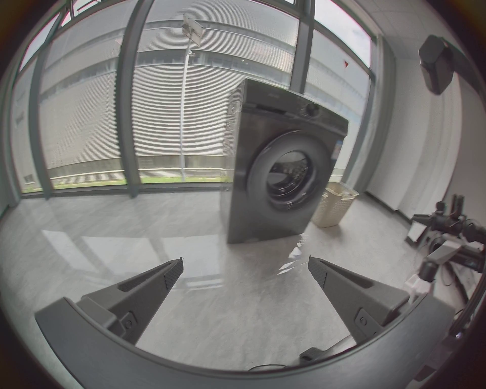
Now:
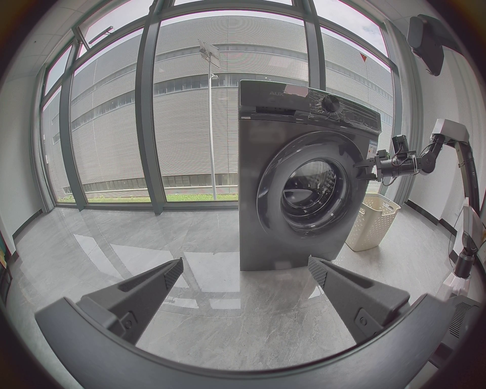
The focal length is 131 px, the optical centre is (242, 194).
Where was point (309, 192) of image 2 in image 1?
[285, 175]
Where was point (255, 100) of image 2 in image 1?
[257, 98]
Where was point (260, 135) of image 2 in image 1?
[256, 128]
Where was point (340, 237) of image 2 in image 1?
[308, 215]
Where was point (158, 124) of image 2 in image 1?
[137, 102]
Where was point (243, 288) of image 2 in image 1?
[231, 259]
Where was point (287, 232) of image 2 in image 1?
[268, 208]
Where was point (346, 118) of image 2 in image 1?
[322, 122]
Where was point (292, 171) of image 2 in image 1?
[276, 158]
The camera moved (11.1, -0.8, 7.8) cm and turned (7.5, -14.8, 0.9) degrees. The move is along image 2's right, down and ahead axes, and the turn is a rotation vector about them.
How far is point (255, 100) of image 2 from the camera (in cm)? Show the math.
Same point in image 1: (257, 98)
Lens distortion: too large to triangulate
Depth by eye ≈ 32.5 cm
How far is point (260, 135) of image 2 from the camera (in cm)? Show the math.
Same point in image 1: (256, 128)
Lens distortion: small
With the camera's turn undone = (256, 128) rotated by (-7.5, 14.8, -0.9) degrees = (289, 145)
Shift in x = 289 − 260 = 29 px
Pixels from centre = 289 − 242 = 47 px
Depth = (focal length × move right − pixels from centre × move ahead) / shift = (131 × 11.1 − 47 × 7.8) / 29 = (1454.1 − 366.6) / 29 = 1087.5 / 29 = 37.5 cm
